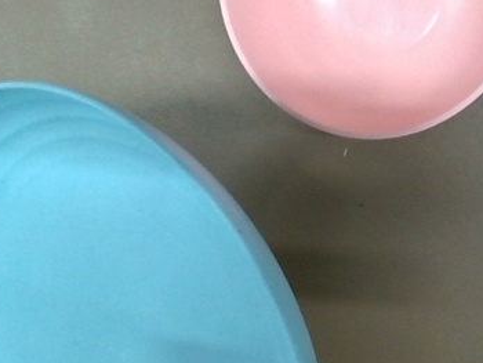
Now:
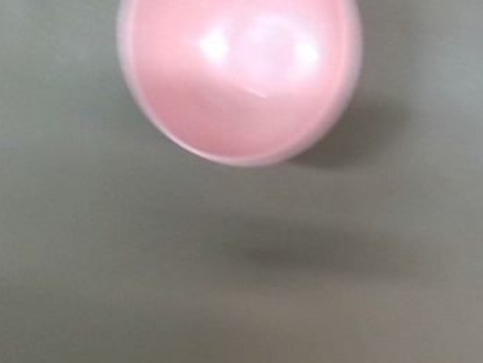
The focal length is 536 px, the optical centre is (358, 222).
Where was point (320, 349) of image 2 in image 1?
out of view
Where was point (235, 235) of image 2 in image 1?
[368, 233]
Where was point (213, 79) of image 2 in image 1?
[329, 37]
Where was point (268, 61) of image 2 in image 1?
[398, 4]
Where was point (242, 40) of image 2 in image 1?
out of view
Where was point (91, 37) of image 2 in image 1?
[172, 8]
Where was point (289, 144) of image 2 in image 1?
[453, 103]
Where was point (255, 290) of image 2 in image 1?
[399, 299]
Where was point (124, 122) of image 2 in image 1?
[221, 107]
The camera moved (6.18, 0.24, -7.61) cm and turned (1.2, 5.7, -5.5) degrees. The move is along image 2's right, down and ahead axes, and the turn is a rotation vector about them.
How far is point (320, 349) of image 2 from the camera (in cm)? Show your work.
Match in image 1: out of view, so can't triangulate
Depth ≈ 38.8 cm
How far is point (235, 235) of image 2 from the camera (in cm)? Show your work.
Match in image 1: (368, 233)
Lens distortion: small
Without the rotation = (368, 233) rotated by (-1.2, -5.7, 5.5) degrees = (313, 243)
Shift in x = 313 − 235 = 78 px
Pixels from centre = 313 − 358 = -45 px
Depth = (focal length × move right − pixels from centre × move ahead) ÷ shift = (536 × 6.18 − (-45) × (-7.61)) ÷ 78 = (3312.48 − 342.45) ÷ 78 = 2970.03 ÷ 78 = 38.1 cm
